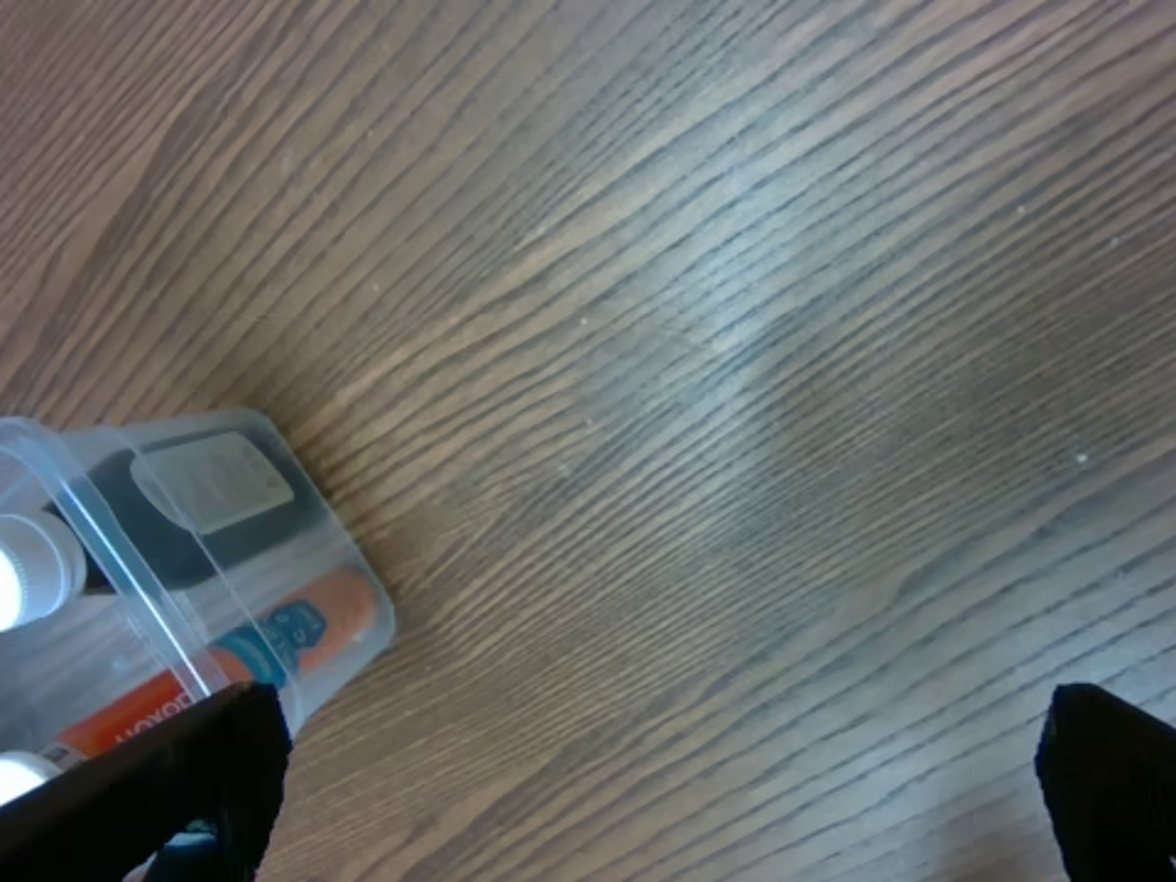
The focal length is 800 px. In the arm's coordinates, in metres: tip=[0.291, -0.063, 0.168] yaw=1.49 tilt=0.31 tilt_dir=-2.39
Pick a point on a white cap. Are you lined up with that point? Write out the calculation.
White cap: at (8, 564)
Going straight down, the gripper lands at: (777, 428)
Offset right in the picture ≈ -0.193 m
Offset up in the picture ≈ -0.025 m
Picture right, in the arm's axes = (cos(yaw), sin(yaw)) = (cos(1.49), sin(1.49)) = (0.081, 0.997)
Picture up, in the arm's axes = (-sin(yaw), cos(yaw)) = (-0.997, 0.081)
Move = offset right * picture right + offset up * picture up = -0.193 * (0.081, 0.997) + (-0.025) * (-0.997, 0.081) = (0.009, -0.194) m
New position = tip + move = (0.291, -0.063) + (0.009, -0.194) = (0.300, -0.257) m
Length of the move = sqrt(0.009^2 + (-0.194)^2) = 0.194 m
Lined up (within 0.02 m)? 0.194 >= 0.02, so no
